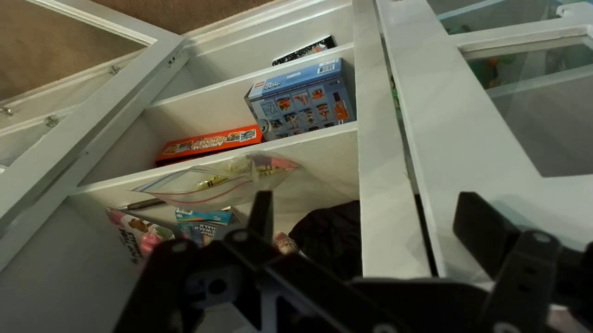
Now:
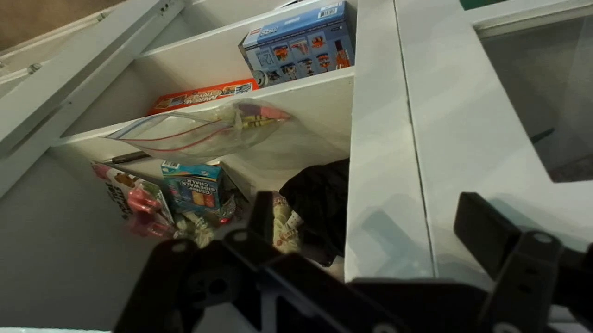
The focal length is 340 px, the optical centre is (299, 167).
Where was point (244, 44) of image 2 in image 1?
[250, 96]
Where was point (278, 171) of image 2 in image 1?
[287, 215]
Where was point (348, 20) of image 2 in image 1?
[345, 75]
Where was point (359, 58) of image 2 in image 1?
[360, 114]
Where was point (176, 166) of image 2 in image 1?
[189, 212]
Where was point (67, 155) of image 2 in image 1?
[83, 202]
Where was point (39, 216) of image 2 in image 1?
[55, 263]
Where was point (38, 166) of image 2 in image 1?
[57, 214]
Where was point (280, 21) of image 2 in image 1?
[283, 75]
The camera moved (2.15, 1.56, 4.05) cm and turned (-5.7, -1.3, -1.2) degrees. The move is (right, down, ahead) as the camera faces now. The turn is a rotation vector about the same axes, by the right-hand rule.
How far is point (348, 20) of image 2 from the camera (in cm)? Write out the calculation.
Match in image 1: (345, 75)
Lens distortion: small
Without the rotation = (345, 75) rotated by (5.7, 1.3, 1.2) degrees = (357, 38)
Parallax in y = 38 - 20 = 18 px
Pixels from centre = 38 - 167 = -129 px
Depth = (focal length · move down - pixels from centre · move ahead) / parallax = (340 · 1.56 - (-129) · 4.05) / 18 = (530.4 - (-522.45)) / 18 = 1052.85 / 18 = 58.5 cm
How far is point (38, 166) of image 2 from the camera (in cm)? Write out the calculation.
Match in image 1: (57, 214)
Lens distortion: small
Without the rotation = (57, 214) rotated by (5.7, 1.3, 1.2) degrees = (70, 175)
Parallax in x = 70 - 38 = 32 px
Pixels from centre = 70 - 299 = -229 px
Depth = (focal length · move right - pixels from centre · move ahead) / parallax = (340 · 2.15 - (-229) · 4.05) / 32 = (731 - (-927.45)) / 32 = 1658.45 / 32 = 51.8 cm
